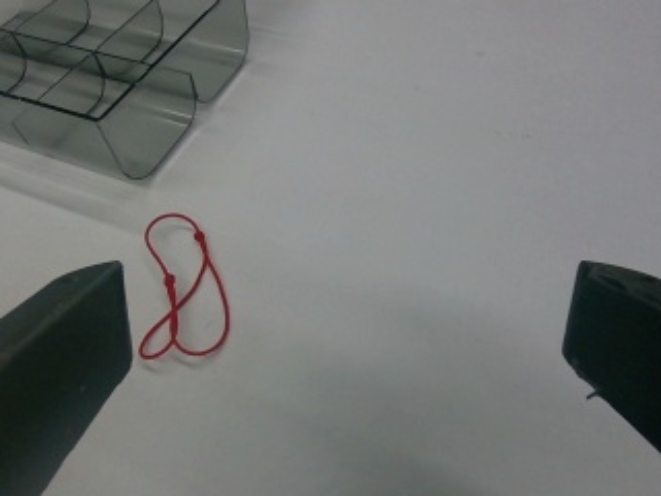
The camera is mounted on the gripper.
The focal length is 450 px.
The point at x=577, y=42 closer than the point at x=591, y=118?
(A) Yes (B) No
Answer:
(B) No
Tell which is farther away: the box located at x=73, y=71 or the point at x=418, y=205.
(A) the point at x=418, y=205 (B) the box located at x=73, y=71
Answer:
(B) the box located at x=73, y=71
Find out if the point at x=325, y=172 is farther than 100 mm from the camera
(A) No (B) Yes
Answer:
(B) Yes
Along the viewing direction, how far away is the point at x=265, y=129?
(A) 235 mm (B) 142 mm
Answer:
(A) 235 mm
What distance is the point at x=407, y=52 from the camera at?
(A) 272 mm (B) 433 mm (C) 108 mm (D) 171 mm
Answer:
(A) 272 mm
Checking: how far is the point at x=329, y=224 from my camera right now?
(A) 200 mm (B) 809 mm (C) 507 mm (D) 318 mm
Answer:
(A) 200 mm
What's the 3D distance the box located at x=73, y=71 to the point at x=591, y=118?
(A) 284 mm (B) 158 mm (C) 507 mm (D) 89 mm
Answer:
(A) 284 mm
